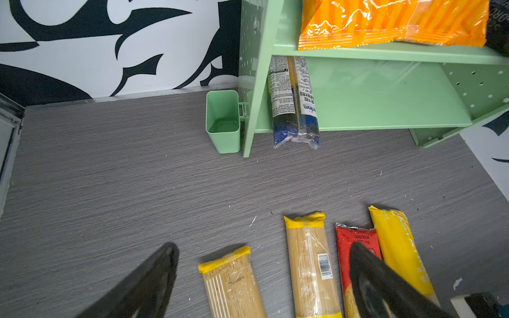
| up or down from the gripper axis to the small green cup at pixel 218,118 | Down |
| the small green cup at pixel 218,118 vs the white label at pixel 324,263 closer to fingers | The white label |
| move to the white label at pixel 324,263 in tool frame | 0.120 m right, 0.234 m down, 0.147 m forward |
